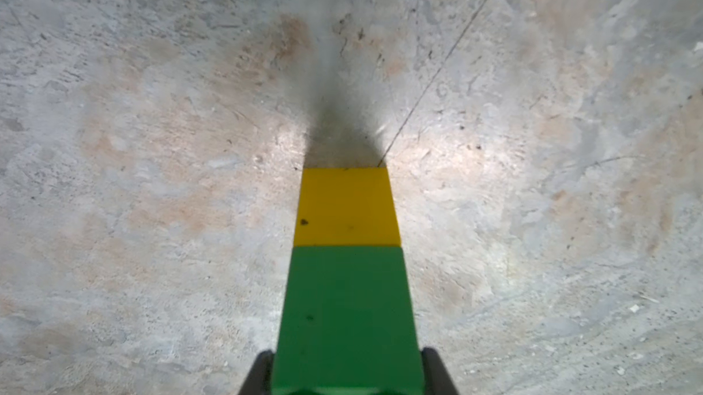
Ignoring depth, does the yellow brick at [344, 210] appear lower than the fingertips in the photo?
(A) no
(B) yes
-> A
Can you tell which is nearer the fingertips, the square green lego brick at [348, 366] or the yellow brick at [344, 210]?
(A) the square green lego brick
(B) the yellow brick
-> A
